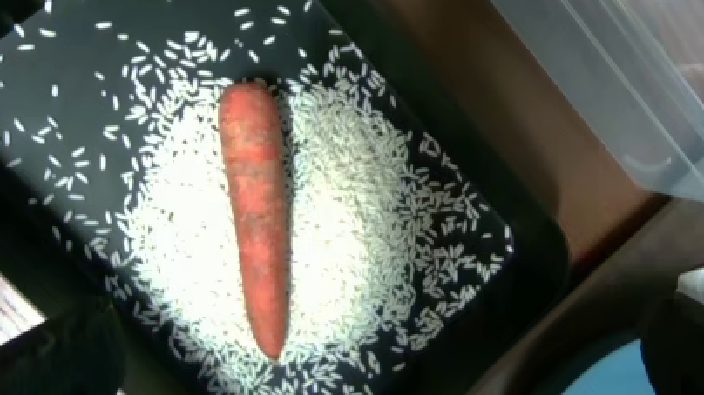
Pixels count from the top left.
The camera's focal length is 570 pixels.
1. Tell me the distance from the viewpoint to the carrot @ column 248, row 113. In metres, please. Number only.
0.253
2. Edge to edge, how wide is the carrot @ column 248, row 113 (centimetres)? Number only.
2.4
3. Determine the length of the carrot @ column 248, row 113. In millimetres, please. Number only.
127
